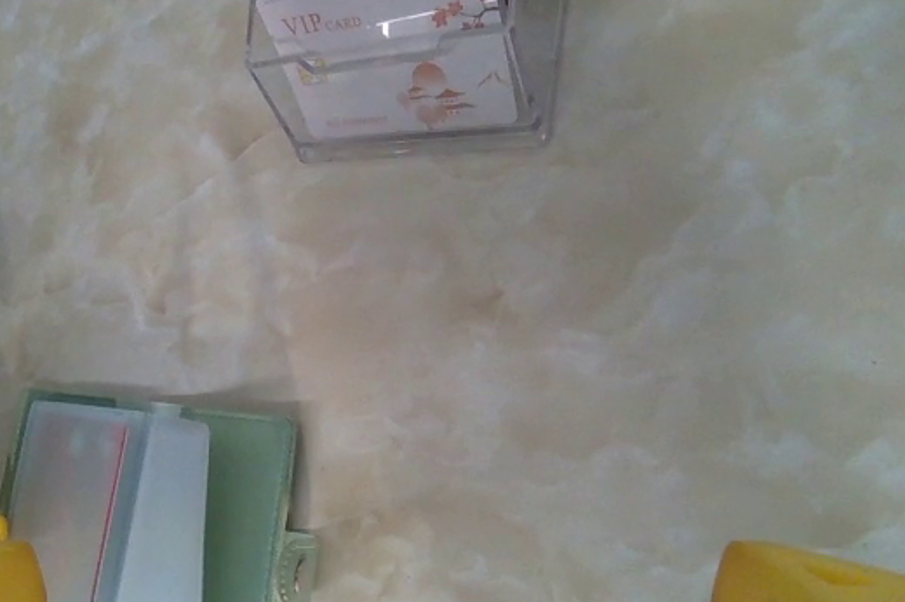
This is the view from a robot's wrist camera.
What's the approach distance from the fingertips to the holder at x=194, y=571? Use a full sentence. The holder at x=194, y=571 lies ahead of the gripper tips, along the gripper axis, by 11.6 centimetres.
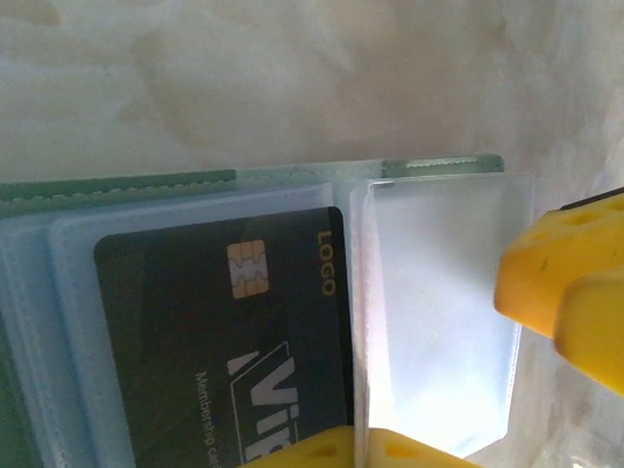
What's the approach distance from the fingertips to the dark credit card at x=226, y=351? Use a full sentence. The dark credit card at x=226, y=351 lies ahead of the gripper tips, along the gripper axis, by 0.7 centimetres.
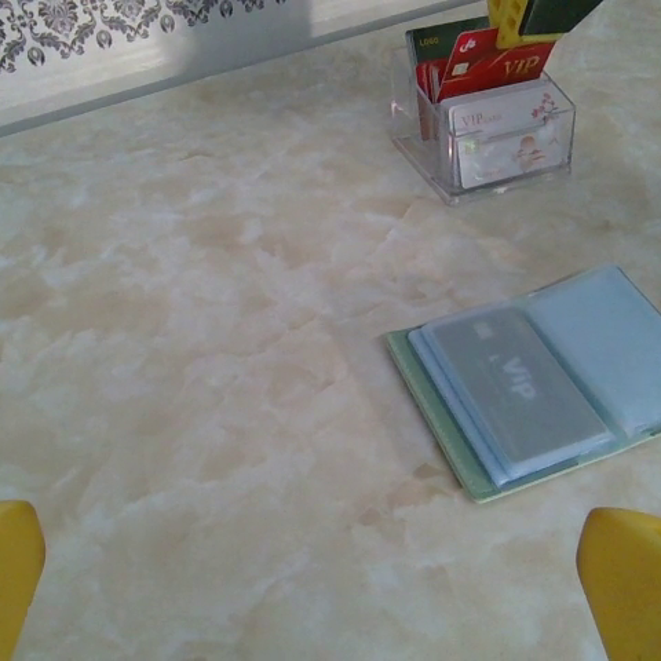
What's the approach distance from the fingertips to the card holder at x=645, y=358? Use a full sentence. The card holder at x=645, y=358 lies ahead of the gripper tips, along the gripper axis, by 18.3 centimetres.
